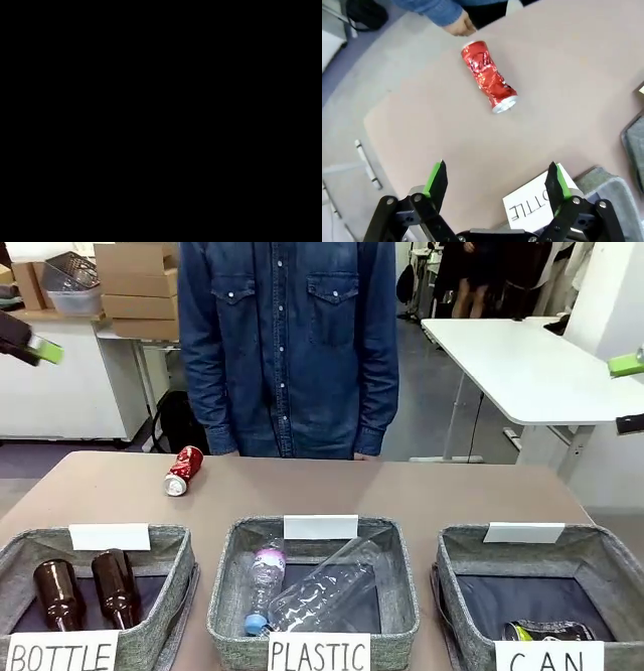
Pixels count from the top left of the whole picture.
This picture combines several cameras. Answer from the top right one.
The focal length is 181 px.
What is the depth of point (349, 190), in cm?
122.9
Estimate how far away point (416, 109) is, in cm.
32.8
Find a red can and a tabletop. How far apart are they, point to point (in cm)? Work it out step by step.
Red can: at (488, 75), depth ≈ 28.7 cm
Tabletop: at (563, 90), depth ≈ 30.5 cm
Offset in the image plane ≈ 13.8 cm
Depth offset = 30.5 − 28.7 = 1.8 cm
Total distance = √(offset in the image plane² + depth offset²) = √(13.8² + 1.8²) = 13.9 cm
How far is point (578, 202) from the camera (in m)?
0.09
